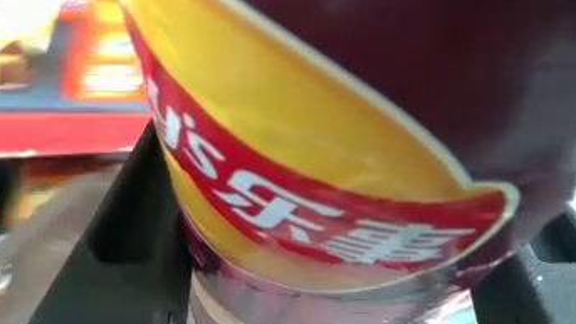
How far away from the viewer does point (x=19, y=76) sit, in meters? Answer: 0.487 meters
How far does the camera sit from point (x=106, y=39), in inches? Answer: 19.3 inches
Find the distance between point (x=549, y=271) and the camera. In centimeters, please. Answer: 8.4 centimeters
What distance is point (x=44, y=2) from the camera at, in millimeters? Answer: 454 millimeters
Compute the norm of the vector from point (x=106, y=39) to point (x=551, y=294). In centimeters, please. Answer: 47.5 centimeters
